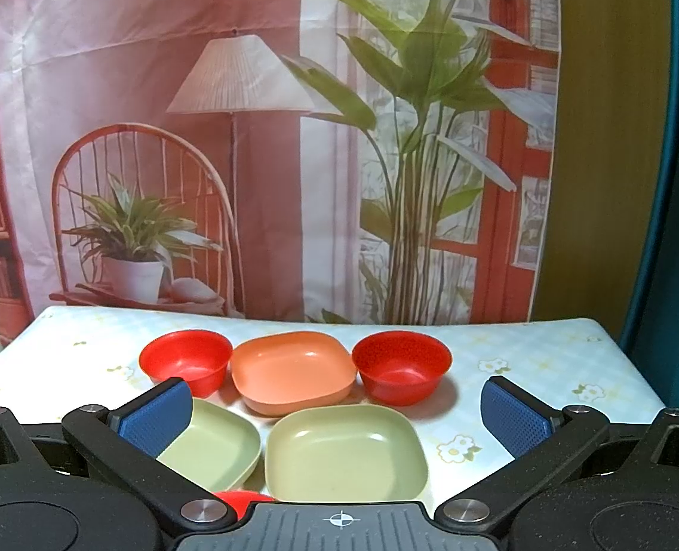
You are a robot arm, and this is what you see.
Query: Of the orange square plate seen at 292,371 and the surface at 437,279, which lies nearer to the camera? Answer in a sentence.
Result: Of the orange square plate seen at 292,371 and the surface at 437,279, the camera is closer to the orange square plate seen at 292,371.
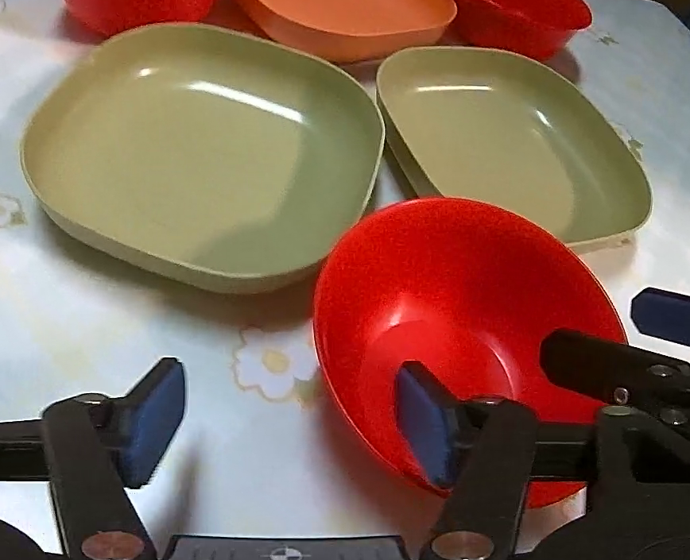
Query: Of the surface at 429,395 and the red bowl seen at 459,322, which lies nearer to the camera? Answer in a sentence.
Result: Of the surface at 429,395 and the red bowl seen at 459,322, the camera is closer to the surface at 429,395.
